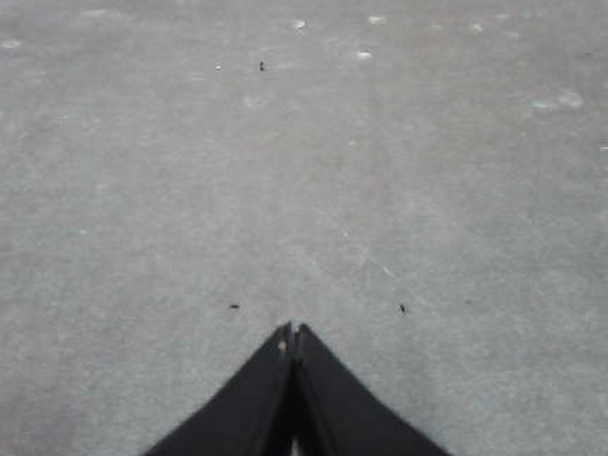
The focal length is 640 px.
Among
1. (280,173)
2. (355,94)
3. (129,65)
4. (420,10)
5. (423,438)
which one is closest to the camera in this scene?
(423,438)

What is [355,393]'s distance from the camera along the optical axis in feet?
0.327

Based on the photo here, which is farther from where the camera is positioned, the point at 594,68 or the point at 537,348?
the point at 594,68

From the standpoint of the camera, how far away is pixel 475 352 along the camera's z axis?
0.831ft

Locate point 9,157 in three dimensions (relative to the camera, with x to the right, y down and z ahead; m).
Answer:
(-0.178, -0.043, 0.383)

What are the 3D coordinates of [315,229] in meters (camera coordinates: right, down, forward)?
(0.006, 0.001, 0.317)

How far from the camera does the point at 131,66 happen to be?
1.576ft

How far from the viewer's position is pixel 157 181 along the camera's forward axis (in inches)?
14.00

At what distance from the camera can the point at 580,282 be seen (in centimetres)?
28.1

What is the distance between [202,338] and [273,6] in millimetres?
391

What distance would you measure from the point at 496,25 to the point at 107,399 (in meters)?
0.415

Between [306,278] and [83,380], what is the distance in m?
0.103

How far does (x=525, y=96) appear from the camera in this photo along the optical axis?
16.37 inches

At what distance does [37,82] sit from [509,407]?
1.297ft

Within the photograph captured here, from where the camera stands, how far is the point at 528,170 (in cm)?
34.9

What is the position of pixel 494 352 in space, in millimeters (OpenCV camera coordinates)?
(75, 49, 253)

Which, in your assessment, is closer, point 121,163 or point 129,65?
point 121,163

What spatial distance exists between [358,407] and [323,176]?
10.43 inches

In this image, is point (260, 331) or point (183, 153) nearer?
point (260, 331)

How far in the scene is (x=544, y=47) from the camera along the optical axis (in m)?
0.472

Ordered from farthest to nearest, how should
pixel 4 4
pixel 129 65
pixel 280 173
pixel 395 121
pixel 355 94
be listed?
pixel 4 4
pixel 129 65
pixel 355 94
pixel 395 121
pixel 280 173

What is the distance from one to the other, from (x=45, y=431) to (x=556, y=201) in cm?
25.6

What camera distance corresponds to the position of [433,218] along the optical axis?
320 millimetres
